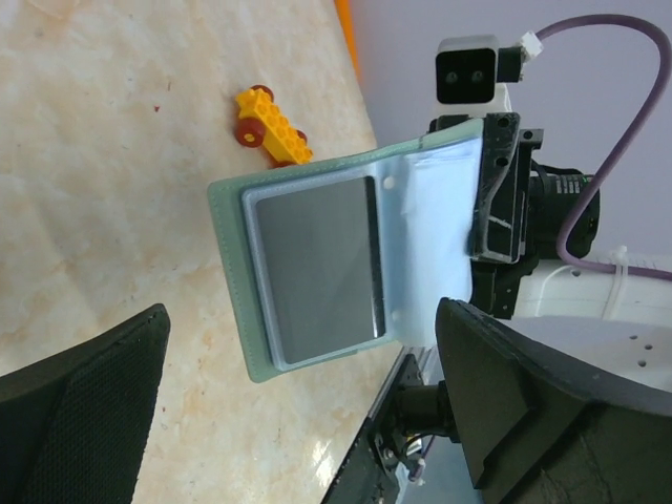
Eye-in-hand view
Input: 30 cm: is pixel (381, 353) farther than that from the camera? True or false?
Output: true
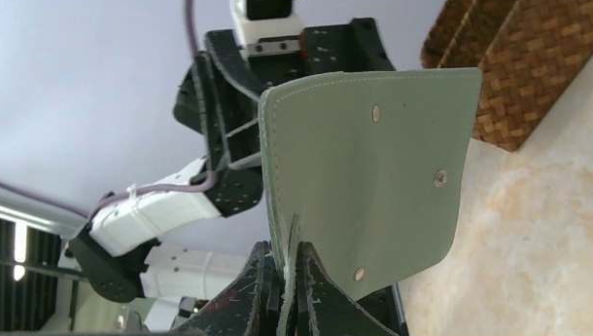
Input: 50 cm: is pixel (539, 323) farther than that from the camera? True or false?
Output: false
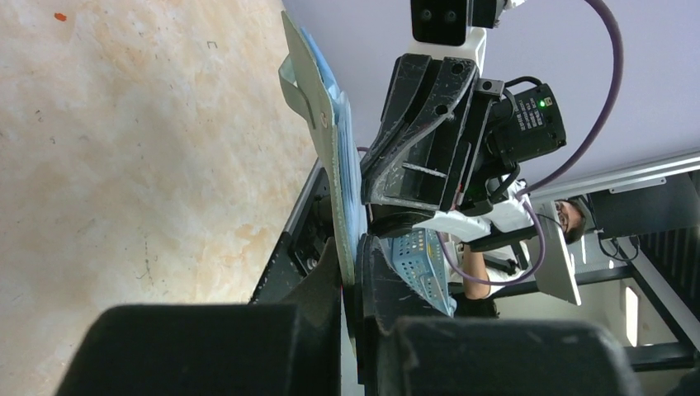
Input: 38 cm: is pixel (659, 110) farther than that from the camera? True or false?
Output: true
